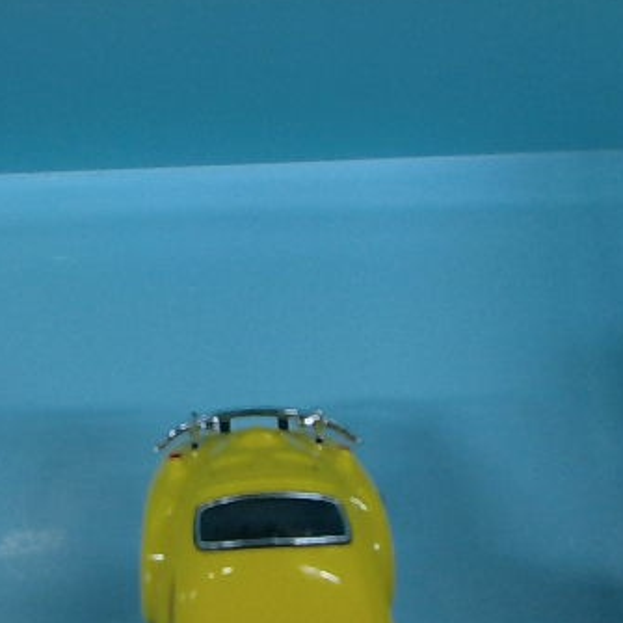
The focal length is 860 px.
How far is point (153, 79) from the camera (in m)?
0.22
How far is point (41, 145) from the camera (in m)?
0.26
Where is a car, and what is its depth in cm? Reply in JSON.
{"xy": [268, 555], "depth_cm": 13.6}
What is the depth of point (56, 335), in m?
0.26
